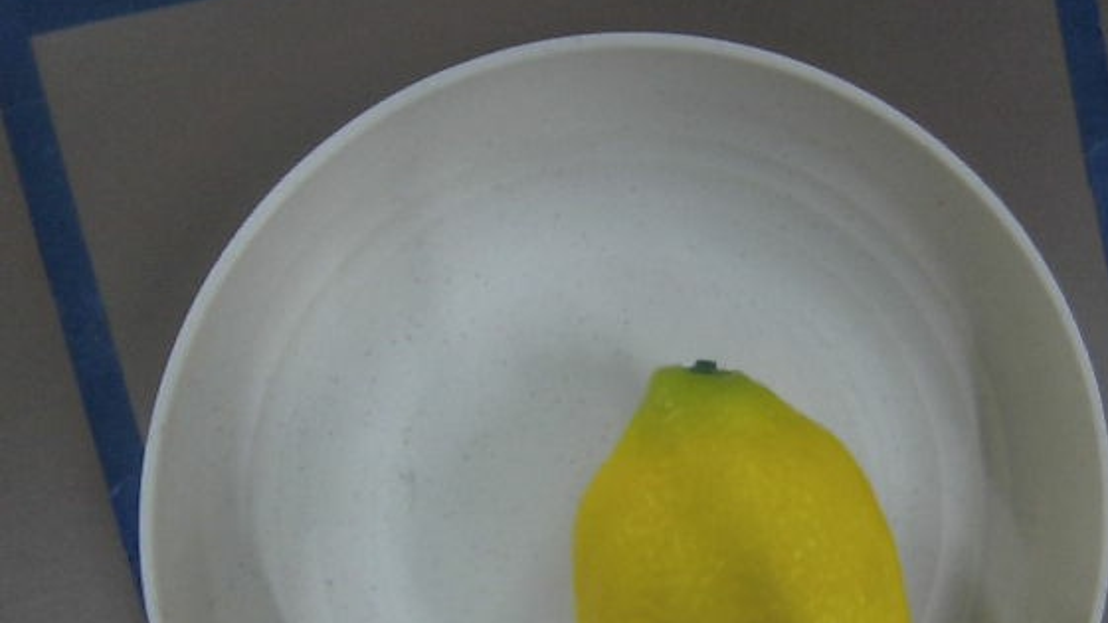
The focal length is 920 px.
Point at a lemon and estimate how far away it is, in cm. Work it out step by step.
Location: (744, 618)
Endpoints: (576, 617), (902, 596)
Size in the image = sqrt((902 - 576)^2 + (617 - 596)^2) = 327 px
Real size ≈ 5.8 cm
Depth = focal length * real size / size in the image = 920 * 5.8 / 327 = 16.3 cm
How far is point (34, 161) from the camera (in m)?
0.196
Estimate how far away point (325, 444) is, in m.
0.199
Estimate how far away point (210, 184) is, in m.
0.200
